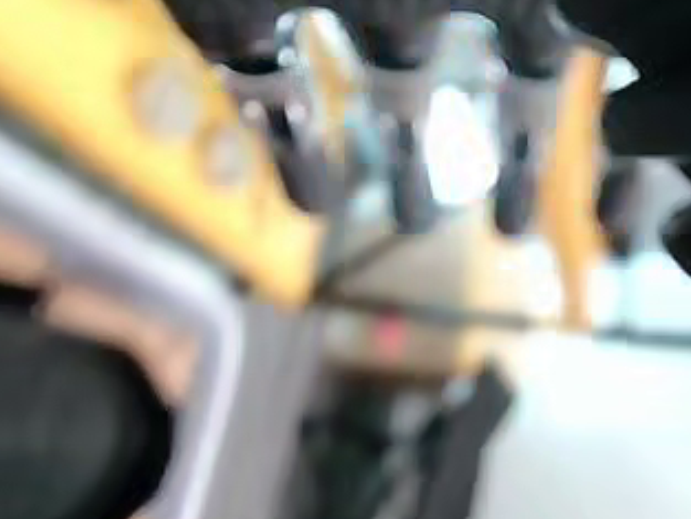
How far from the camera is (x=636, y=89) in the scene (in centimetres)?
6.7

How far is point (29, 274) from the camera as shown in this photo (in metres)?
0.348

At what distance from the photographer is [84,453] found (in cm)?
35.4

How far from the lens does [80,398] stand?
0.350 metres

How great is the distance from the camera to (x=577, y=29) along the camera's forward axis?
73 millimetres

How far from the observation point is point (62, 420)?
13.36 inches

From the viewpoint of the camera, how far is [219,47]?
0.107 metres

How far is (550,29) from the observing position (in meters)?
0.094

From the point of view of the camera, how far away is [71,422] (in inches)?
13.57
